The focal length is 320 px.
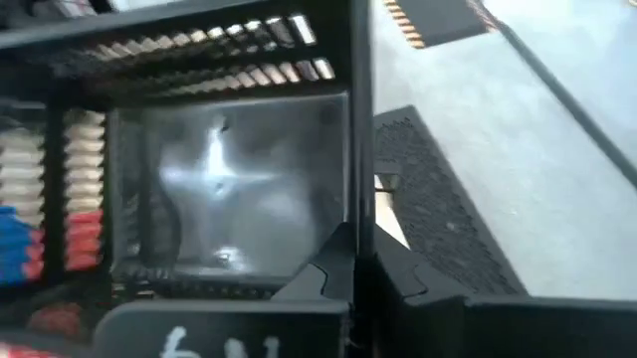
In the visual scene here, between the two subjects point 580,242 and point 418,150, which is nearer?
point 418,150

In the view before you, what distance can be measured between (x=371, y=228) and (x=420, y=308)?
0.033m

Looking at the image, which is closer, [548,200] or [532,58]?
[548,200]

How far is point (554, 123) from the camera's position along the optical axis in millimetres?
1482

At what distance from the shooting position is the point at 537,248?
1.197 meters

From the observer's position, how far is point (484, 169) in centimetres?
136.0

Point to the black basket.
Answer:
(358, 189)

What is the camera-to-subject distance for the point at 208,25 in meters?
0.137

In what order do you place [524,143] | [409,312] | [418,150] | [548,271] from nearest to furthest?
1. [409,312]
2. [418,150]
3. [548,271]
4. [524,143]

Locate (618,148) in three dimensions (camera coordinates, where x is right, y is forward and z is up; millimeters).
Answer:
(1324, 1417, 142)

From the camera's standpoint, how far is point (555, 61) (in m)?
1.684

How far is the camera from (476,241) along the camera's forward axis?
2.344ft

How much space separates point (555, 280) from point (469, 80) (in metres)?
0.991

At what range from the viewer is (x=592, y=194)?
1305 millimetres

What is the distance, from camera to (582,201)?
129.0cm

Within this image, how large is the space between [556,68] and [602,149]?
20.12 inches

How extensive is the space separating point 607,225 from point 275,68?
1.584 m

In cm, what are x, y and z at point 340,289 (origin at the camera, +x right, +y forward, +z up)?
(0.4, 6.1, -2.1)
